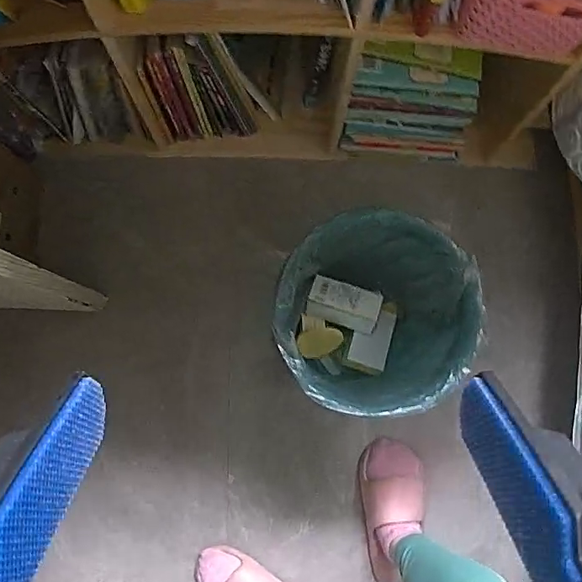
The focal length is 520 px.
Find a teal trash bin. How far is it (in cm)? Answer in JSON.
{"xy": [389, 252], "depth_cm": 66.1}
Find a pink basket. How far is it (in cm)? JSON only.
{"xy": [511, 17], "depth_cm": 44.8}
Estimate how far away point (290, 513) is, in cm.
74.4
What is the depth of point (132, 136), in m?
0.831
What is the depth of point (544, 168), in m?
0.880
